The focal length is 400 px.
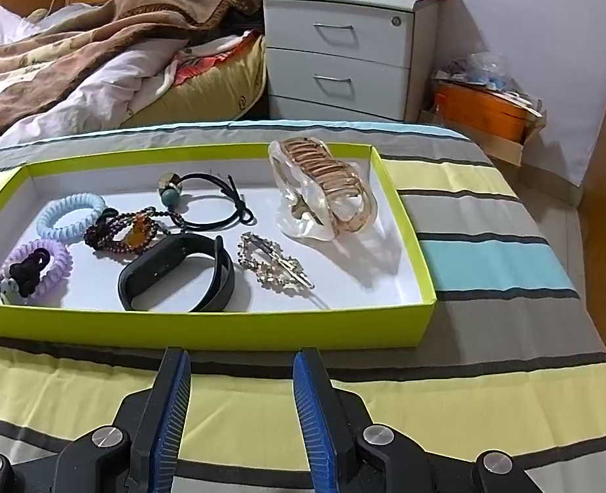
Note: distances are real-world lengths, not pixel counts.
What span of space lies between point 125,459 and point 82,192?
0.271 m

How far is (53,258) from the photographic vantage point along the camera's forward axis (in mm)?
222

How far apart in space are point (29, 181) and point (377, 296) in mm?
276

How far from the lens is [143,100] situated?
0.760 m

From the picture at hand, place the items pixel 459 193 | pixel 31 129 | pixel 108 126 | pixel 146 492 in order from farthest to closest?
pixel 108 126
pixel 31 129
pixel 459 193
pixel 146 492

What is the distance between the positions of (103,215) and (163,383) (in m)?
0.191

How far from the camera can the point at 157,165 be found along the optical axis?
0.279 metres

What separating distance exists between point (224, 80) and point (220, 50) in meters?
0.104

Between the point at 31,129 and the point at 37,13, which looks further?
the point at 37,13

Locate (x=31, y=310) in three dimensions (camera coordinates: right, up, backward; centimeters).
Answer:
(-12.8, -3.0, -15.9)

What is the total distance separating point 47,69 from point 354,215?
0.979 m

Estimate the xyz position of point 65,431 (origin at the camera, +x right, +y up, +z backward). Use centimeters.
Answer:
(-10.5, -8.5, -14.6)

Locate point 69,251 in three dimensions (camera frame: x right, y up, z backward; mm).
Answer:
(-152, -3, -232)

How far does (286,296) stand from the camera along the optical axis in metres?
0.215

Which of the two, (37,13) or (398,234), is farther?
(37,13)

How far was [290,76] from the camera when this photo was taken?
3.284 ft

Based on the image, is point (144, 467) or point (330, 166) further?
point (330, 166)

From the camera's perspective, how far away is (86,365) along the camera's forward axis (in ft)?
0.571

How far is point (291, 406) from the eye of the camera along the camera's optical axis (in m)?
0.168

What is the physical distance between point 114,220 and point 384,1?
830 millimetres

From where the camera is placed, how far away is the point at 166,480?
7.1 cm

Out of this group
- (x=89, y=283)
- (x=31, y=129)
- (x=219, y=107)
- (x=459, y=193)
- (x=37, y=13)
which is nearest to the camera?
(x=89, y=283)

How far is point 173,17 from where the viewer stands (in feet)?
2.910
